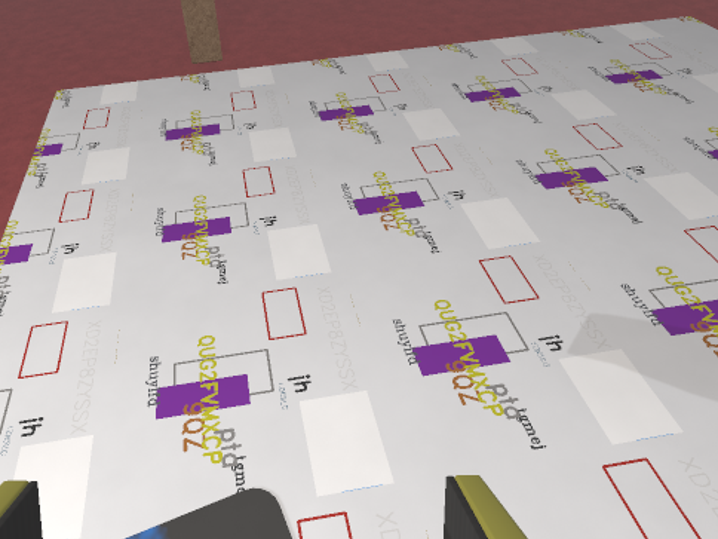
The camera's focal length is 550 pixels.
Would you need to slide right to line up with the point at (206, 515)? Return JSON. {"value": false}
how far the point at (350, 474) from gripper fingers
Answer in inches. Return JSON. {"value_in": 8.3}
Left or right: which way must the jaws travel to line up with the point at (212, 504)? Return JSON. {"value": "left"}
